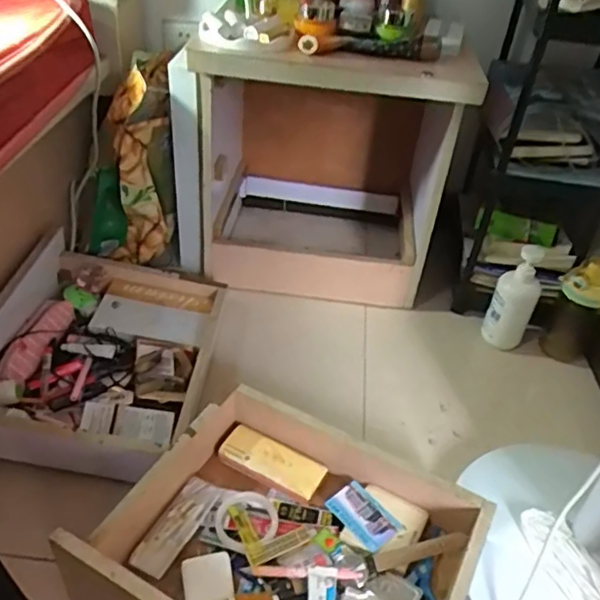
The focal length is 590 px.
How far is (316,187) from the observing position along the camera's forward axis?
1.385 m

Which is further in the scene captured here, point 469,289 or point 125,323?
point 469,289

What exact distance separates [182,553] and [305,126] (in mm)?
847

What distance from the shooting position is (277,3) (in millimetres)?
1046

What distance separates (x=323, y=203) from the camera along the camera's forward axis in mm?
1398

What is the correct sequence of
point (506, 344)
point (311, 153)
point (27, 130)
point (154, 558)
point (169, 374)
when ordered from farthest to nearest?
point (311, 153) > point (506, 344) > point (169, 374) > point (27, 130) > point (154, 558)

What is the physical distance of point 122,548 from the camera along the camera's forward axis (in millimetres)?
668

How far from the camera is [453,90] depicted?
88.3 cm

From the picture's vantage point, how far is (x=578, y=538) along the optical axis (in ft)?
2.358

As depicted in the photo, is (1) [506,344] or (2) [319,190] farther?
(2) [319,190]

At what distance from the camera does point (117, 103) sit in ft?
3.217

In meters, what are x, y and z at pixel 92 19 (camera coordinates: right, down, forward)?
(-0.361, -0.486, 1.032)

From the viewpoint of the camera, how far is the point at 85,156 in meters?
1.204

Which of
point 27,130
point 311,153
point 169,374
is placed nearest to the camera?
point 27,130

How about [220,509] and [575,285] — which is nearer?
[220,509]

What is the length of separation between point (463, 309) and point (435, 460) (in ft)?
1.252

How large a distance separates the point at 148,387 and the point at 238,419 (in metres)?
0.150

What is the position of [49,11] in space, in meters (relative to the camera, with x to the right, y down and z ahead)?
(-0.370, -0.425, 0.877)

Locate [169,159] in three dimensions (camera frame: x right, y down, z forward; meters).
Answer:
(-0.240, -0.258, 1.092)

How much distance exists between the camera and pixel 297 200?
1414mm

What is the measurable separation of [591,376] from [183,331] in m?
0.735

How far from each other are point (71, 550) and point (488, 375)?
78.1 centimetres

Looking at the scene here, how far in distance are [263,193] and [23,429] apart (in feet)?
2.632
